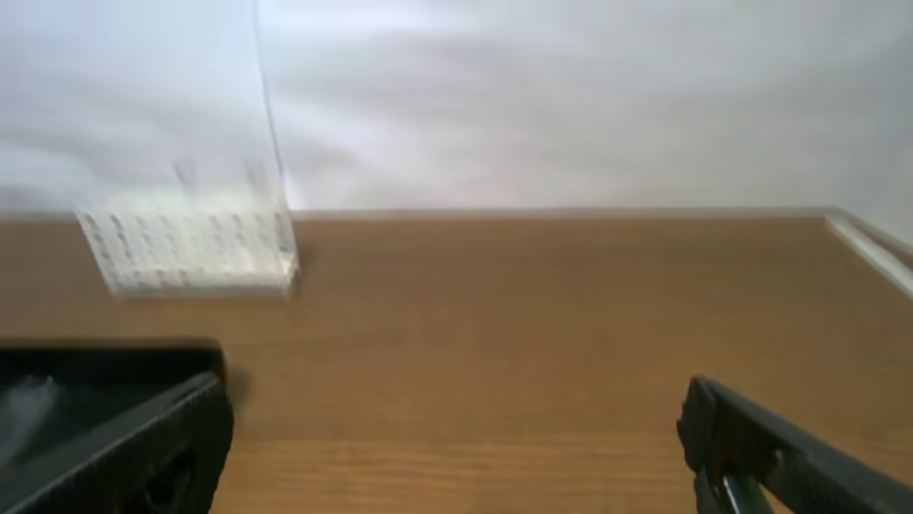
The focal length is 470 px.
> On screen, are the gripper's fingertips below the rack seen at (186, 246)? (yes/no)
Yes.
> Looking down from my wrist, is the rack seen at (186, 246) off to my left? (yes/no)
Yes.
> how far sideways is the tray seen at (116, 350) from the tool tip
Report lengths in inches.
That's 10.0in to the left.
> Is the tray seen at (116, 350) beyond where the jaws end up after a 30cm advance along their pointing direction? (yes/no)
No.
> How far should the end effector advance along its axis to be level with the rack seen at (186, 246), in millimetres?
291mm along the approach axis.
